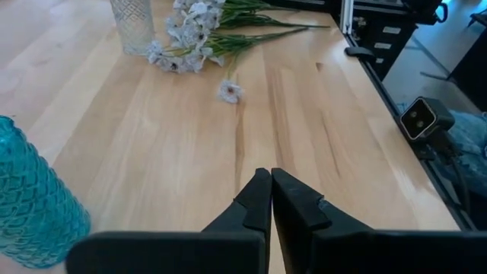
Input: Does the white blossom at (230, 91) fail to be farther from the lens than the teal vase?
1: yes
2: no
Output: 2
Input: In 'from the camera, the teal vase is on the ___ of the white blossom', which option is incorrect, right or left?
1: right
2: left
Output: 1
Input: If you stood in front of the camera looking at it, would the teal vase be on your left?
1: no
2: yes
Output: 1
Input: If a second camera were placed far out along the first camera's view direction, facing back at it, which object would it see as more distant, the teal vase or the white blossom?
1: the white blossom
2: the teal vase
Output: 2
